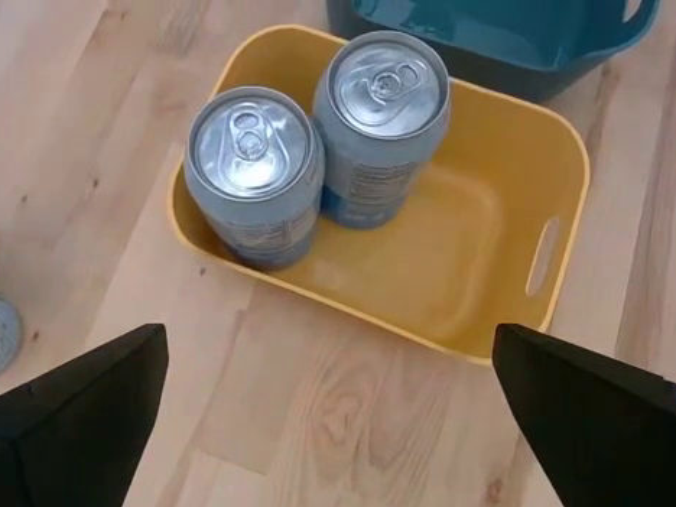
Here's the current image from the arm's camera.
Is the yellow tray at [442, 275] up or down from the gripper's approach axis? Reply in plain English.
In the gripper's frame, the vertical direction toward the yellow tray at [442, 275] is down.
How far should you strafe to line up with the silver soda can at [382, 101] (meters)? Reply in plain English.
The TCP must translate sideways to align with the silver soda can at [382, 101], by 0.027 m right.
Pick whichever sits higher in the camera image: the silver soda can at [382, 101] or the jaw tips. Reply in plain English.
In the camera image, the silver soda can at [382, 101] appears higher than the jaw tips.
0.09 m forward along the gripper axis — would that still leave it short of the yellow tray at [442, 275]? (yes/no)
Yes
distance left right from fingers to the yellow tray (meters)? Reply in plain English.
Laterally, the yellow tray lies away from the gripper tips by 0.086 m right.
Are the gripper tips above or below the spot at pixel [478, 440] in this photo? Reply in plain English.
In the photo, the gripper tips are above the spot at pixel [478, 440].
